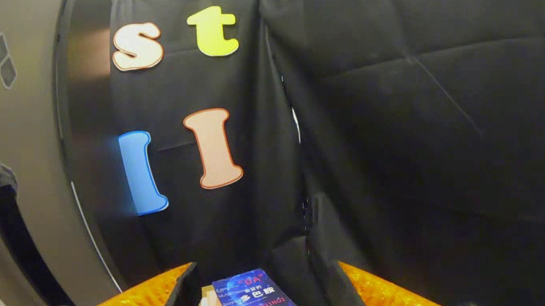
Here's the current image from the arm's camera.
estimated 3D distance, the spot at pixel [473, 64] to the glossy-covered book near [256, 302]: 782 mm
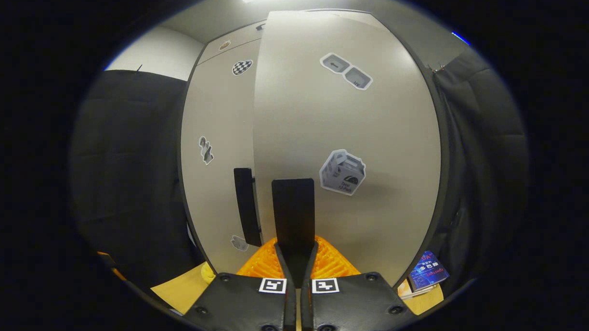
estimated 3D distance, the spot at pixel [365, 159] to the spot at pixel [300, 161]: 82 mm
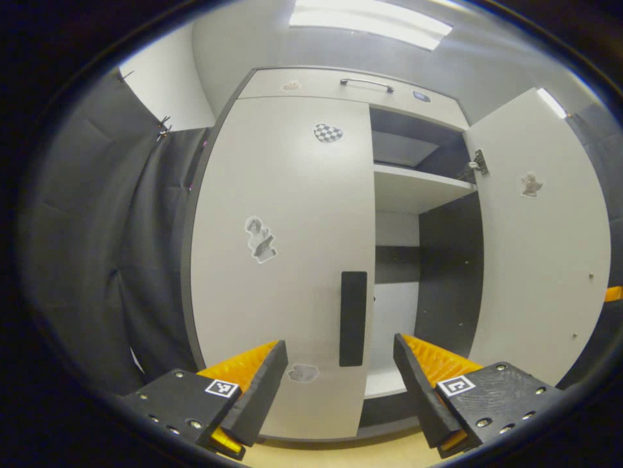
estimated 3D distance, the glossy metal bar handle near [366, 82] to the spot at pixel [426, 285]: 618 mm
